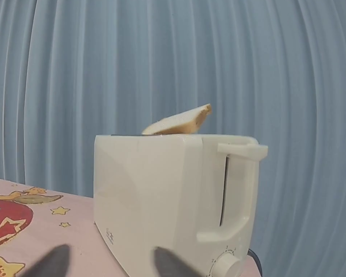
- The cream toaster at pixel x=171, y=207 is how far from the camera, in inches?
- The cream toaster at pixel x=171, y=207 sits about 5.4 inches away.
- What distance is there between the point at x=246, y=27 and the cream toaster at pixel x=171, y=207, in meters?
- About 0.931 meters apart.
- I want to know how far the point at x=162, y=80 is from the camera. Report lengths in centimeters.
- It's 85.1 centimeters away.
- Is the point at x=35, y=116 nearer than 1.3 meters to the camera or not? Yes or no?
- Yes
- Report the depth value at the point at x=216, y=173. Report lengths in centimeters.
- Looks like 15.6 centimeters.
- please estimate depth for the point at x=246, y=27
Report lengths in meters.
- Roughly 0.801 meters from the viewpoint.
